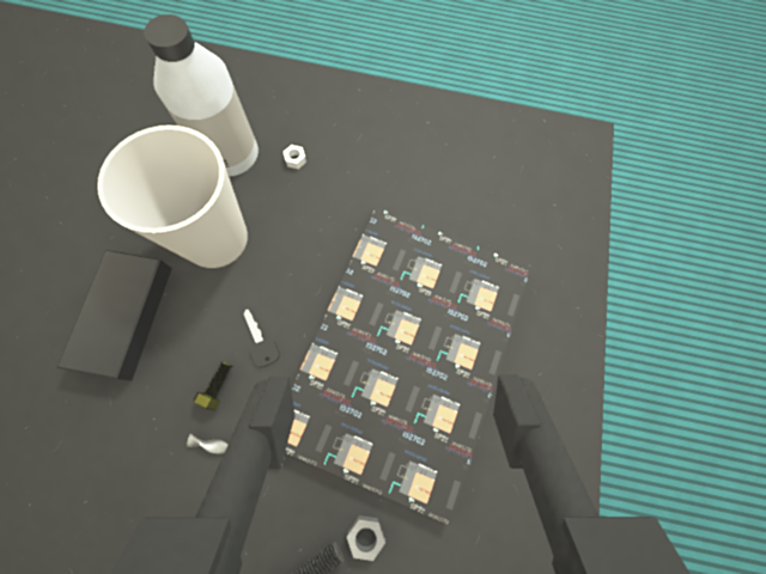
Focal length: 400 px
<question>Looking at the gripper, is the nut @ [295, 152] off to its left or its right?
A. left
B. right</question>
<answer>A.</answer>
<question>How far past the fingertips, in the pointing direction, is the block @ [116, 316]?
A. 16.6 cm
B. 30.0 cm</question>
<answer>A.</answer>
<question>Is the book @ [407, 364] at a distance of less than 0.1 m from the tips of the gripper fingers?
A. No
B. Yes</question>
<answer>A.</answer>
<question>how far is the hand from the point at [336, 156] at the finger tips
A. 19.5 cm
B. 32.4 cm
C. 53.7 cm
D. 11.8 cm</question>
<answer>B.</answer>
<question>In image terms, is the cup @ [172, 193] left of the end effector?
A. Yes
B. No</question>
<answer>A.</answer>
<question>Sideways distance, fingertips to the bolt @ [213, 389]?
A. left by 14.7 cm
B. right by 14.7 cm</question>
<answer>A.</answer>
